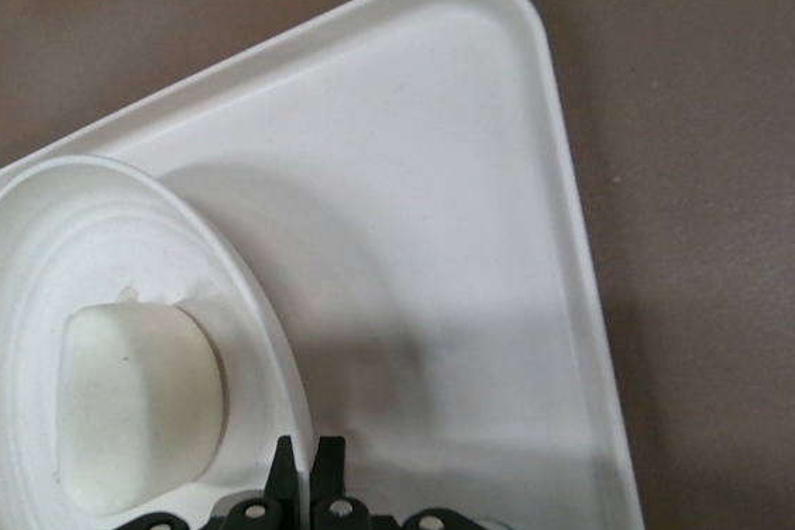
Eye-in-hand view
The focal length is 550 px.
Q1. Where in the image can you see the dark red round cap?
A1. not in frame

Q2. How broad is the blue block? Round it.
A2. not in frame

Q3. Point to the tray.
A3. (457, 282)

